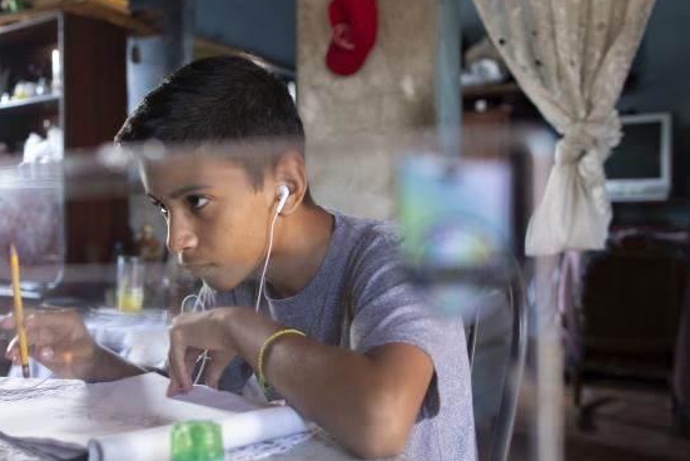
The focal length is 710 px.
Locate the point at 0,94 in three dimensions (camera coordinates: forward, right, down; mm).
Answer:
(3320, -1682, -665)

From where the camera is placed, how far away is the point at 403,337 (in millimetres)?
776

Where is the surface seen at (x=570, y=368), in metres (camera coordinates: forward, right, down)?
(3.73, 1.12, 0.70)

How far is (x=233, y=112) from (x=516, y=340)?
0.46m

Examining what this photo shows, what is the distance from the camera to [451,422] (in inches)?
34.2

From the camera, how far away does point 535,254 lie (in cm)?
77

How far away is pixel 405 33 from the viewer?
2614 millimetres

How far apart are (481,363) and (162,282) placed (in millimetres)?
1742

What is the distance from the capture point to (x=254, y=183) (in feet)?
3.08

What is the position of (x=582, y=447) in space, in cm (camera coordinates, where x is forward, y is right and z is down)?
(309, 99, 91)

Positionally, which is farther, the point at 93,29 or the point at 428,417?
the point at 93,29

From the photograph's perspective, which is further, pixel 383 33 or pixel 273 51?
pixel 273 51

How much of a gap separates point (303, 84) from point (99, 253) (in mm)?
1187

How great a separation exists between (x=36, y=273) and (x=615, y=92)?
2.27 metres

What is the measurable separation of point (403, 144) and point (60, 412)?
1.35m

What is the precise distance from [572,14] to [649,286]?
1597mm

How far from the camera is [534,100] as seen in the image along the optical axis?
2.45m

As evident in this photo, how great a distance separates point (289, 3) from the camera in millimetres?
3999

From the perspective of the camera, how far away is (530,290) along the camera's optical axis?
0.87 meters

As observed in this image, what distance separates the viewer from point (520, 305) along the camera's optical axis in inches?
35.4

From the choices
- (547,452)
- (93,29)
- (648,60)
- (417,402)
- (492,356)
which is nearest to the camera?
(547,452)

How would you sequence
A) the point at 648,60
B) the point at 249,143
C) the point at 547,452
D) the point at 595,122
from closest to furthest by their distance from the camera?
the point at 547,452
the point at 249,143
the point at 595,122
the point at 648,60

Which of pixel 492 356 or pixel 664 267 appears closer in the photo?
pixel 492 356
